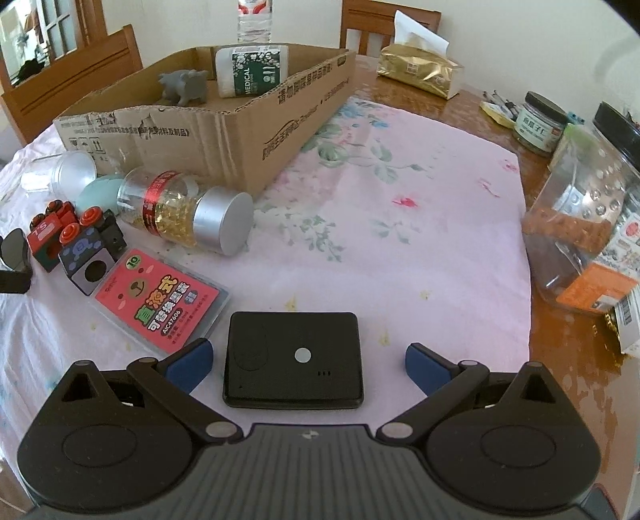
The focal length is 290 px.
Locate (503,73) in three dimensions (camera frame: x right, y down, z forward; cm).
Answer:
(76.8, -79.7, 78.8)

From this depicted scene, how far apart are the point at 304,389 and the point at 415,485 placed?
9.4 centimetres

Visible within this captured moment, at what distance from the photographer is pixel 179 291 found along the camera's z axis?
6.18 inches

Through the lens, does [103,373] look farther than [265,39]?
No

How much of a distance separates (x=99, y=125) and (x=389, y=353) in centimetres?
27.1

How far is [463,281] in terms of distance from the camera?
0.576 ft

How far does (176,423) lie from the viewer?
5.5 cm

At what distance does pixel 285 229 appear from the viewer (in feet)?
0.642

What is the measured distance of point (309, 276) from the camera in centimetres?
17.6

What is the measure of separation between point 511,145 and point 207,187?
384 millimetres

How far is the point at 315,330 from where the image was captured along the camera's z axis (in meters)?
0.146

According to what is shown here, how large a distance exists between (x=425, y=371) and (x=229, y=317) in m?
0.105

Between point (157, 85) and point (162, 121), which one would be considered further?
point (157, 85)

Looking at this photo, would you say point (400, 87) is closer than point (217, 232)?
No

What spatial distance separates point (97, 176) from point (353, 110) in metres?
0.295

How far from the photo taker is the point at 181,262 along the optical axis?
0.593 ft

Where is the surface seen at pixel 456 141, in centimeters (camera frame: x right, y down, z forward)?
(16.5, -15.0, 28.4)

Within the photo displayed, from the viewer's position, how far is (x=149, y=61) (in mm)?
1315

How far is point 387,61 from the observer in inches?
15.10

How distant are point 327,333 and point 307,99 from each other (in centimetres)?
18.6

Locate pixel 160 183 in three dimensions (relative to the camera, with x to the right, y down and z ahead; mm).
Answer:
(-92, -56, 160)

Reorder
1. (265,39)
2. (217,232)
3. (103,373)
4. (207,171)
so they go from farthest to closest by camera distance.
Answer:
1. (265,39)
2. (207,171)
3. (217,232)
4. (103,373)

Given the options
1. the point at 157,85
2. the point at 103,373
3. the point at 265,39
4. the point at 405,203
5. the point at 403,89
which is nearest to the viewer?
the point at 103,373
